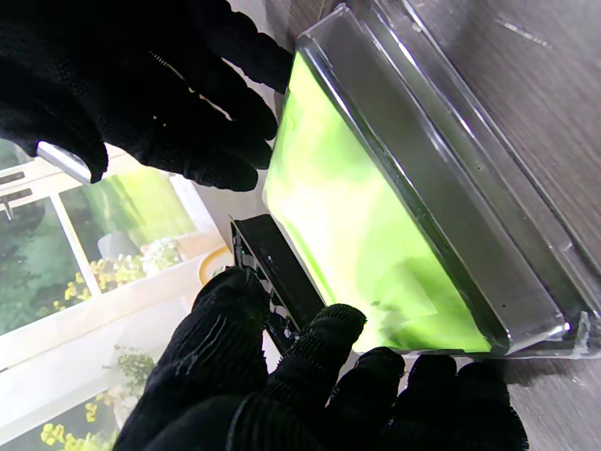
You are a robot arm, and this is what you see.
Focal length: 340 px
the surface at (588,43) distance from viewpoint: 7.0 centimeters
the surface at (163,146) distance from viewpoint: 16.8 centimeters
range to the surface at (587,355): 9.5 centimeters
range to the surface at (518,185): 9.0 centimeters
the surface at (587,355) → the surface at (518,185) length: 5.6 centimeters
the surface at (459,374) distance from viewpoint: 11.1 centimeters
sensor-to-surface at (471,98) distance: 9.1 centimeters
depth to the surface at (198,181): 17.8 centimeters
